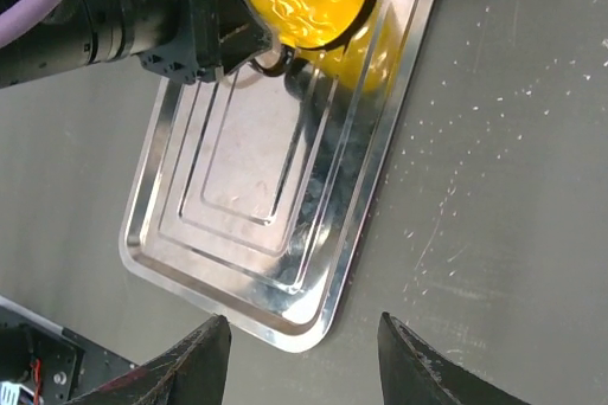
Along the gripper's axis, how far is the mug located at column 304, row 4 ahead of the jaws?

Roughly 26.2 cm ahead of the tips.

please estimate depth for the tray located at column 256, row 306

It's roughly 38.8 cm from the lens.

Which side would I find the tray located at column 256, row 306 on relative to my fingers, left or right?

Pretty sure it's left.

